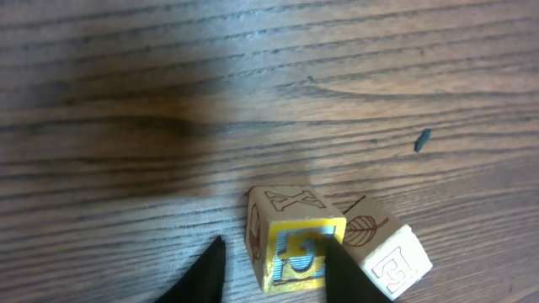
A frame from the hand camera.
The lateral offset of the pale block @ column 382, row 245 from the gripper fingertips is 5 centimeters to the right.
